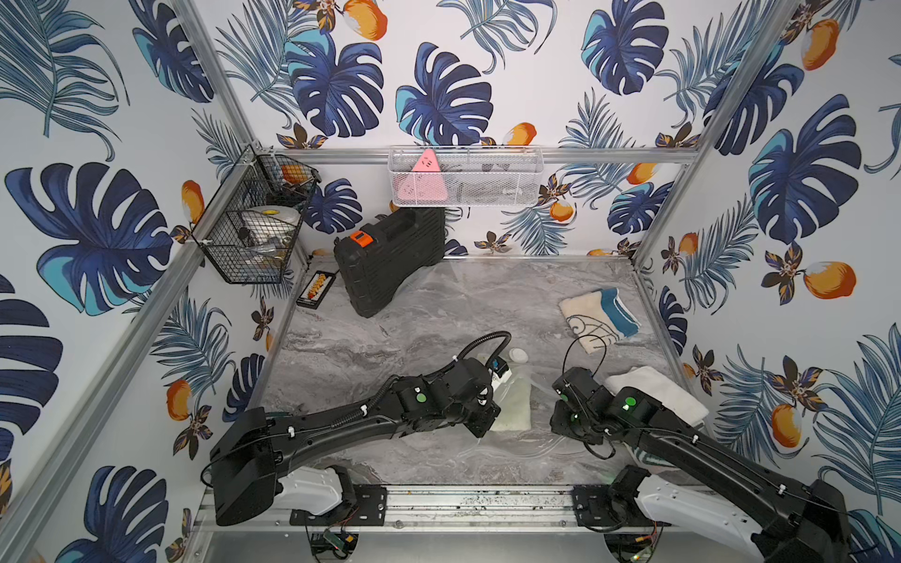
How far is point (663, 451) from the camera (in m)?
0.510
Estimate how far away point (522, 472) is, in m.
0.808
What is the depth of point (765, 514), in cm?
43.1
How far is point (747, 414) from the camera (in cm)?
79.8
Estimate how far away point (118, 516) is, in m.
0.572
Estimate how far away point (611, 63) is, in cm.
79.4
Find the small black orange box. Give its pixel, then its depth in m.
(313, 295), 1.111 m
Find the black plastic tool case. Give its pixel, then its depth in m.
(375, 261), 0.911 m
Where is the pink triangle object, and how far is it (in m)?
(424, 183), 0.909 m
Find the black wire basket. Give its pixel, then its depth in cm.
(247, 233), 85.7 cm
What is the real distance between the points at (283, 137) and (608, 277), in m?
1.071
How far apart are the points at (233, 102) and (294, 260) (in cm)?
51.0
